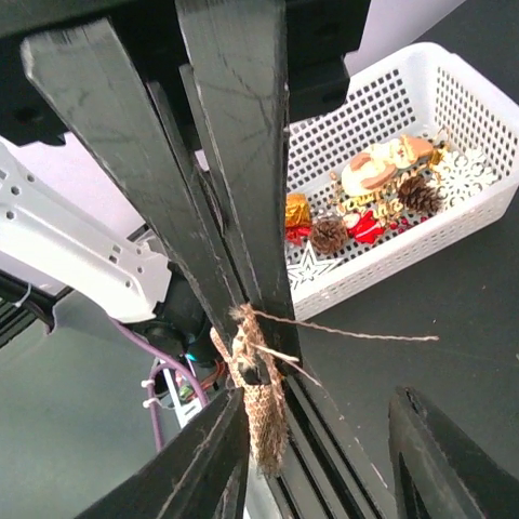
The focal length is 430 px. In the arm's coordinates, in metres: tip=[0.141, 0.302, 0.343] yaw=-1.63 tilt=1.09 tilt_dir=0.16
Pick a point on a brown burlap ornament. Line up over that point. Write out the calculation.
Brown burlap ornament: pixel (264, 400)
Going straight down, the gripper lands at: (469, 508)
Gap right in the image ≈ -0.009 m
Gap up in the image ≈ 0.000 m
Image right, in the arm's axes = (cos(yaw), sin(yaw)) = (cos(-1.63), sin(-1.63)) = (-0.059, -0.998)
Image up, in the arm's axes = (-sin(yaw), cos(yaw)) = (0.998, -0.059)
Move = gap right × image right + gap up × image up = -0.009 × (-0.059, -0.998) + 0.000 × (0.998, -0.059) = (0.001, 0.009) m
New position = tip + move = (0.141, 0.302) + (0.001, 0.009) = (0.142, 0.311) m
Distance to move = √(0.001² + 0.009²) = 0.009 m
Lined up to begin with (within 0.02 m)? 0.009 < 0.02, so yes
